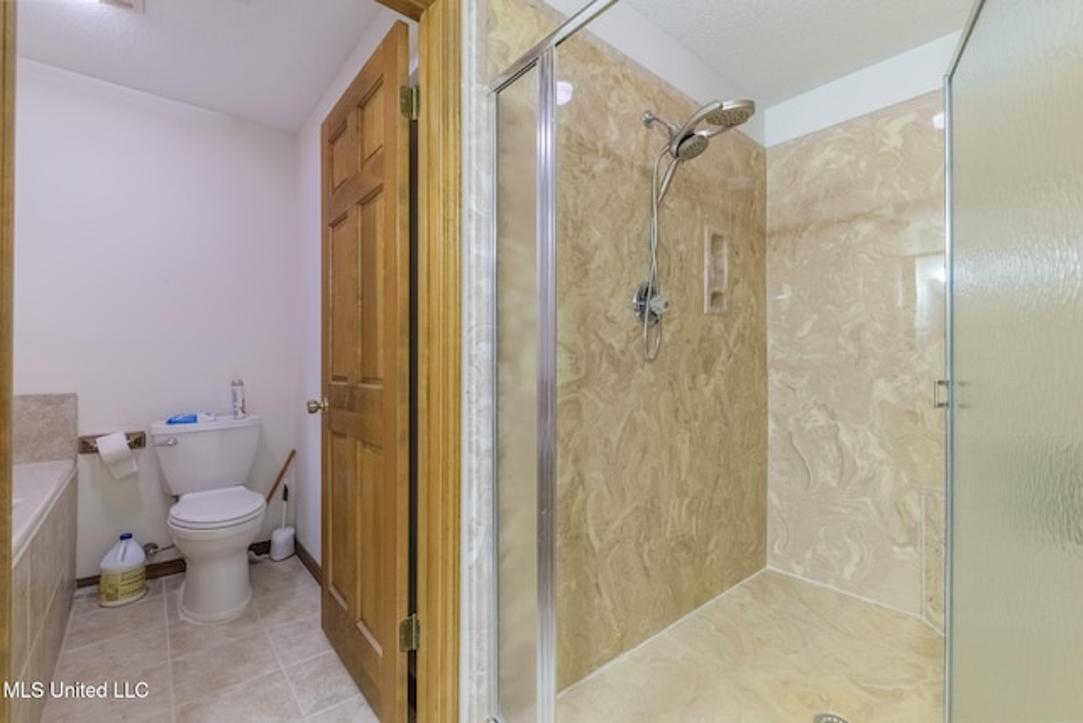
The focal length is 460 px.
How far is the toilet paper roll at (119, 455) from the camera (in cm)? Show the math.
Endpoints: (107, 434), (124, 478)
Real size ~ 20.7 cm
Apparent size = sqrt((124 - 107)**2 + (478 - 434)**2) = 47 px
Depth = focal length * real size / apparent size = 460 * 20.7 / 47 = 202.6 cm
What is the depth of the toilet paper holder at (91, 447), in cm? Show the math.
Endpoints: (77, 444), (147, 439)
Real size ~ 30.5 cm
Apparent size = sqrt((147 - 77)**2 + (444 - 439)**2) = 70 px
Depth = focal length * real size / apparent size = 460 * 30.5 / 70 = 200.4 cm
